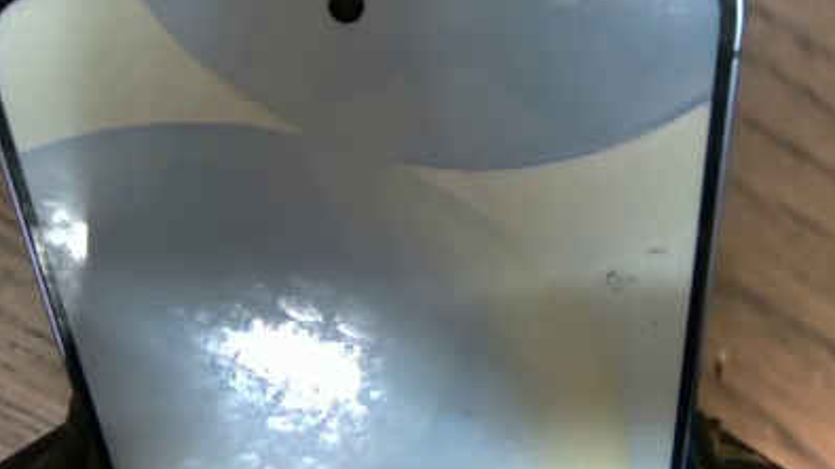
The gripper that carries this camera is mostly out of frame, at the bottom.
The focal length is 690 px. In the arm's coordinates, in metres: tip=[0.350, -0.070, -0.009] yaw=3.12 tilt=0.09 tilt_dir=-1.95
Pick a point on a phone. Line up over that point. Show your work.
Phone: pixel (364, 148)
Where the gripper would land: (398, 455)
Offset right in the picture ≈ -0.003 m
Offset up in the picture ≈ 0.046 m
Picture right, in the arm's axes = (cos(yaw), sin(yaw)) = (cos(3.12), sin(3.12)) = (-1.000, 0.022)
Picture up, in the arm's axes = (-sin(yaw), cos(yaw)) = (-0.022, -1.000)
Move = offset right × picture right + offset up × picture up = -0.003 × (-1.000, 0.022) + 0.046 × (-0.022, -1.000) = (0.002, -0.046) m
Target = tip + move = (0.350, -0.070) + (0.002, -0.046) = (0.352, -0.116) m
Distance to move = √(0.002² + (-0.046)²) = 0.046 m
Lined up to begin with (within 0.02 m)? 0.046 ≥ 0.02, so no
